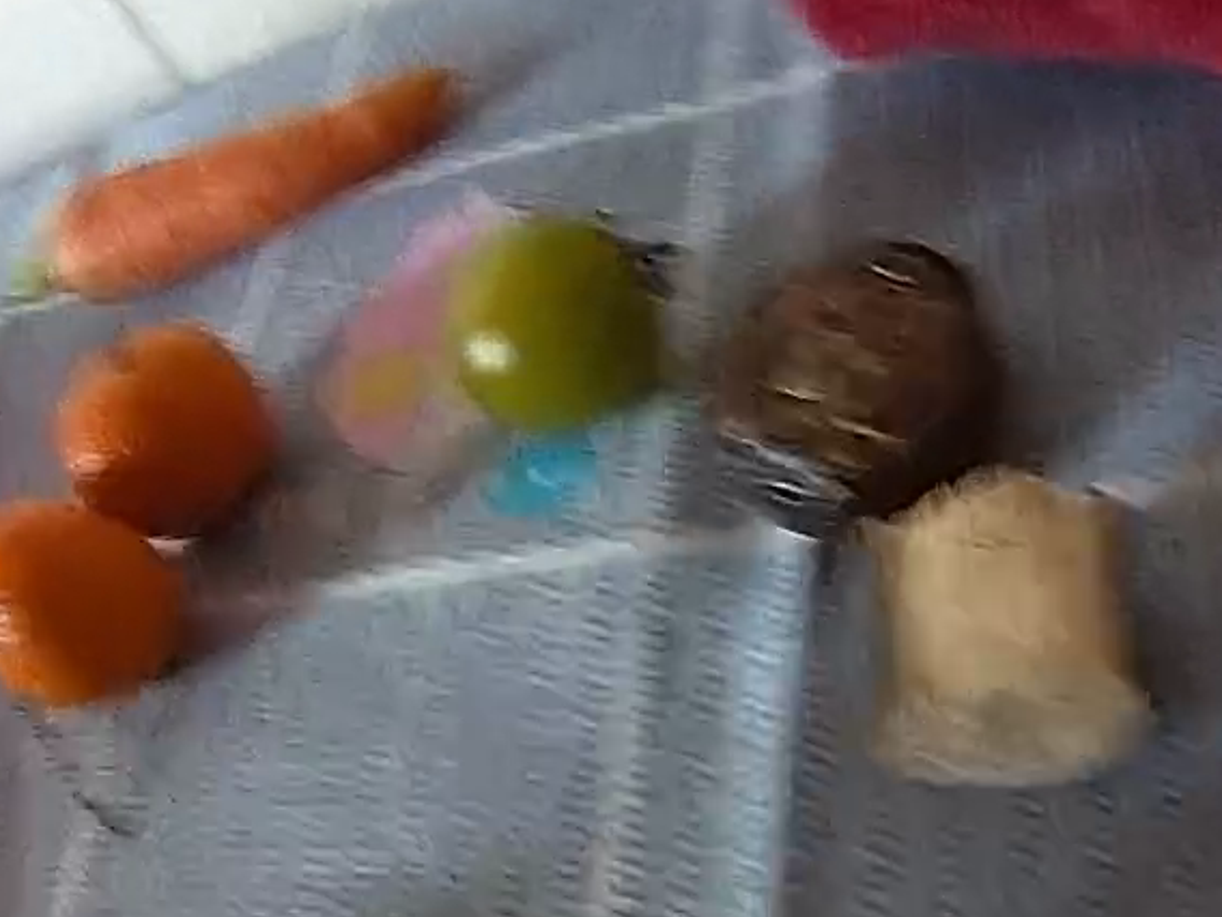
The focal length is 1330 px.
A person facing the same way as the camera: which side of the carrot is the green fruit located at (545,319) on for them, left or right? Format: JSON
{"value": "right"}
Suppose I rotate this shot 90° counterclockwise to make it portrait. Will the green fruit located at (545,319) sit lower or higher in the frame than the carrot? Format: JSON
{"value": "higher"}
